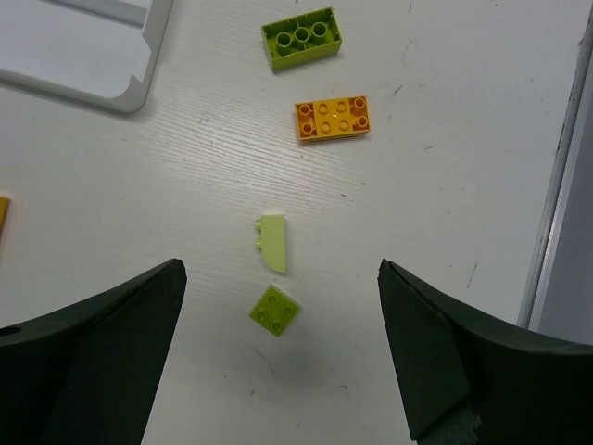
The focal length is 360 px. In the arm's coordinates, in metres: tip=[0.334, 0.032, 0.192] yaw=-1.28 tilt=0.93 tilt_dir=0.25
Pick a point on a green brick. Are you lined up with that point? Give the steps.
Green brick: at (299, 39)
Spot straight below the gripper: (278, 256)
Gap right in the picture ≈ 0.016 m
Gap up in the picture ≈ 0.190 m
Picture right, in the arm's axes = (cos(yaw), sin(yaw)) = (cos(-1.28), sin(-1.28)) = (0.287, -0.958)
Picture up, in the arm's axes = (-sin(yaw), cos(yaw)) = (0.958, 0.287)
Move = gap right * picture right + gap up * picture up = 0.016 * (0.287, -0.958) + 0.190 * (0.958, 0.287) = (0.187, 0.039) m
Target = tip + move = (0.334, 0.032) + (0.187, 0.039) = (0.521, 0.071) m
Length of the move = sqrt(0.187^2 + 0.039^2) = 0.191 m
Lined up (within 0.02 m)? 0.191 >= 0.02, so no
